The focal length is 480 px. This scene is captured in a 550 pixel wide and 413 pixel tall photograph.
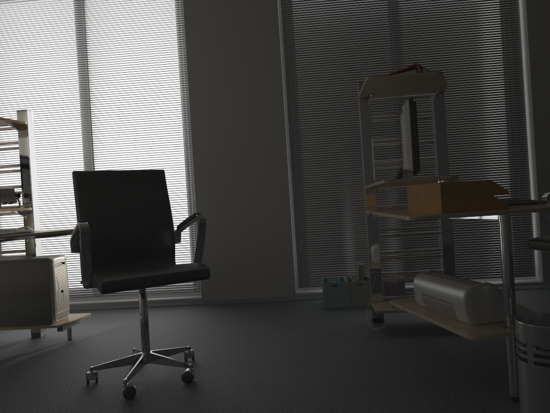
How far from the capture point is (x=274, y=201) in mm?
4000

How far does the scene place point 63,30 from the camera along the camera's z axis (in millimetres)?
4321

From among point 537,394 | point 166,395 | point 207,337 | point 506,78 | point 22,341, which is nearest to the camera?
point 537,394

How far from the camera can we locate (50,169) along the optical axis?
422cm

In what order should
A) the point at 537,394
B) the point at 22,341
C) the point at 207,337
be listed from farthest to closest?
the point at 22,341 > the point at 207,337 > the point at 537,394

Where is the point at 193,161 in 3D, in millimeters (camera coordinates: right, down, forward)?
(-692, -381, 4049)

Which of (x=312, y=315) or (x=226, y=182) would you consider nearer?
(x=312, y=315)

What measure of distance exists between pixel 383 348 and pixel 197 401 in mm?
1068

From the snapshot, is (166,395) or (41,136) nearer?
(166,395)

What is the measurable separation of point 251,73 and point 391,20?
4.11ft

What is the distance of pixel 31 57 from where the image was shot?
424 cm

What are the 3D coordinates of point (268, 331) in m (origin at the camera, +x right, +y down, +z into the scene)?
(-0.04, 0.80, 3.05)

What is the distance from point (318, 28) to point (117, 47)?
1.75m

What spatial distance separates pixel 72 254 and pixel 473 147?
11.7 feet

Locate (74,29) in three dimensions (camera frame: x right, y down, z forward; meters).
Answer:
(-1.77, -1.57, 4.21)

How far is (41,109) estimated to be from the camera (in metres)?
4.34

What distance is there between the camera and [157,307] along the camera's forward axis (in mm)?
4033

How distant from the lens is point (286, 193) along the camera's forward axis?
157 inches

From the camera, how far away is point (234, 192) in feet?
13.2

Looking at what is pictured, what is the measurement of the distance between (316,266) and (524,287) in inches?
65.8

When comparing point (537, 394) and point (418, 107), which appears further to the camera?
point (418, 107)

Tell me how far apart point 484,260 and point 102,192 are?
10.0ft

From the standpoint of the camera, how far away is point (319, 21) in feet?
13.3
